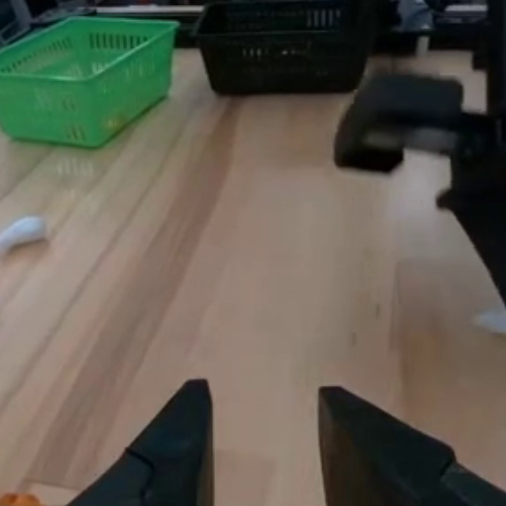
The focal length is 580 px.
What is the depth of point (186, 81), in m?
0.546
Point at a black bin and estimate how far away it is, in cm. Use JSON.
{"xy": [281, 45], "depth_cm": 47.2}
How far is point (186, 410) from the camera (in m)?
0.090
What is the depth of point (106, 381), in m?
0.253
